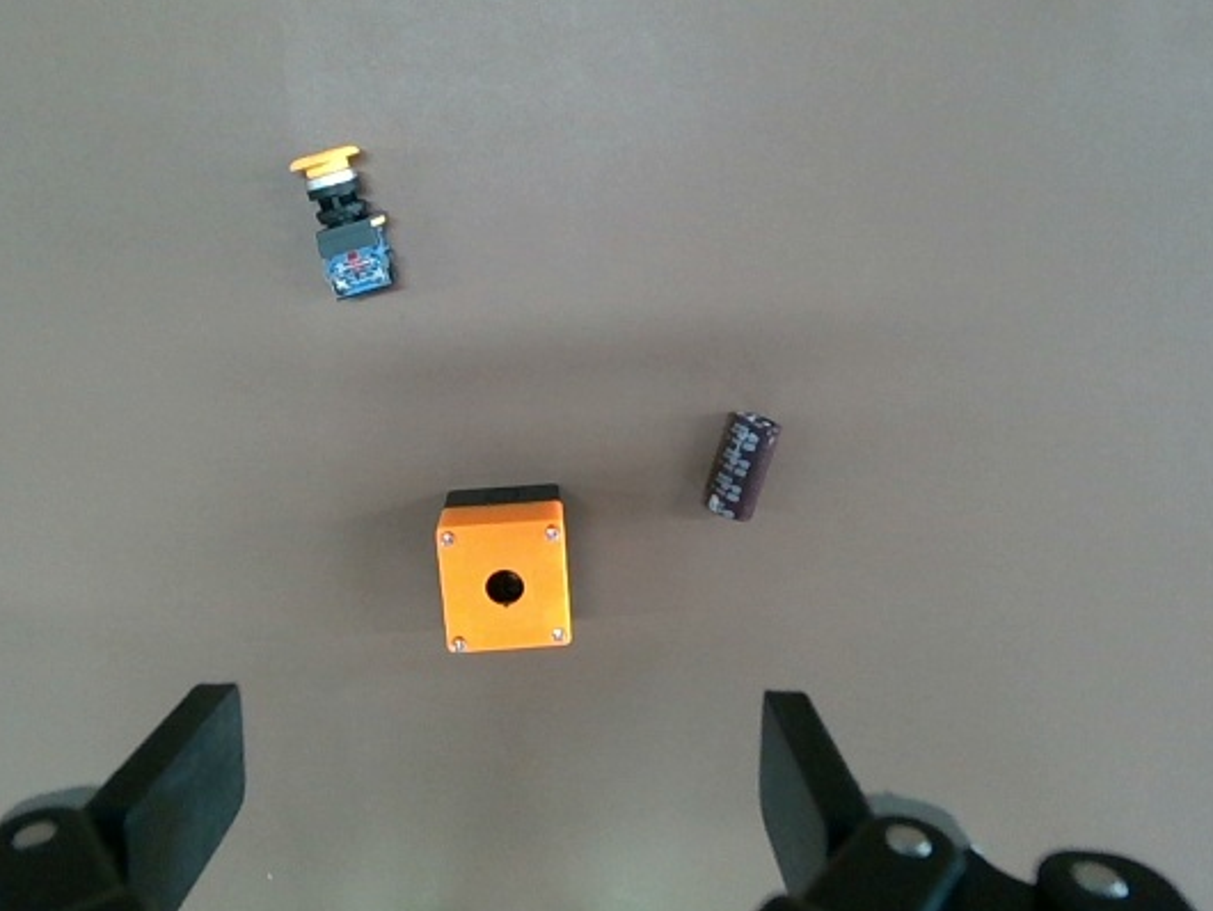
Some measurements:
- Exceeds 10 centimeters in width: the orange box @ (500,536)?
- Nope.
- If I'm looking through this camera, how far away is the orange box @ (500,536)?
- 49.6 centimeters.
